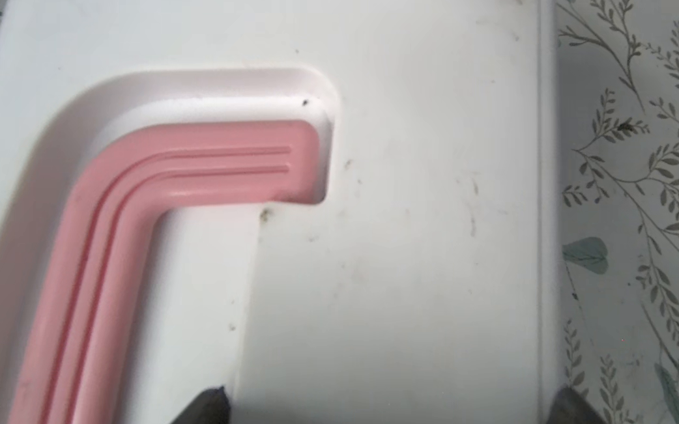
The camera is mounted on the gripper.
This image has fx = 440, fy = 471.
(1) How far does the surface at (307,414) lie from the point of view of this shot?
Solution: I'd say 9.1 centimeters.
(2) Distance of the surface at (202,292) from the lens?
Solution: Roughly 10.4 centimeters.
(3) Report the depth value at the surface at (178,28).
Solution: Estimated at 10.4 centimeters.
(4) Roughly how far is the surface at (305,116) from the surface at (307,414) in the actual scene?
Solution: Estimated: 6.1 centimeters.
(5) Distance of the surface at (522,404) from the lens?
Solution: Estimated at 9.2 centimeters.
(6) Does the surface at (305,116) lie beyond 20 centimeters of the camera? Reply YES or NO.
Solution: NO
